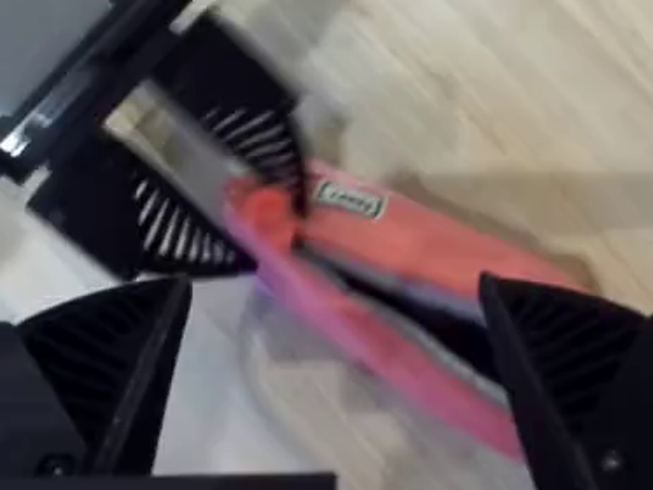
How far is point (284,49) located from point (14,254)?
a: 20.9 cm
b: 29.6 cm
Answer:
a
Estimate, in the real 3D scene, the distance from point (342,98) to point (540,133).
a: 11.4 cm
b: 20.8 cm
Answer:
a
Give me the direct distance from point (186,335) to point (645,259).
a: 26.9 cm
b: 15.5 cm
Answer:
a
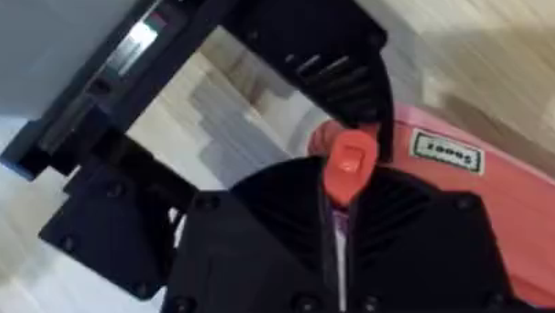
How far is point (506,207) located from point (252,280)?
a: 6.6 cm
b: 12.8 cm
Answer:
b
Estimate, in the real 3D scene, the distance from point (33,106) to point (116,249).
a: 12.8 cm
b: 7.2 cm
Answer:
b
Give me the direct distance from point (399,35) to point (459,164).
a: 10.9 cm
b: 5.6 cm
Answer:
a
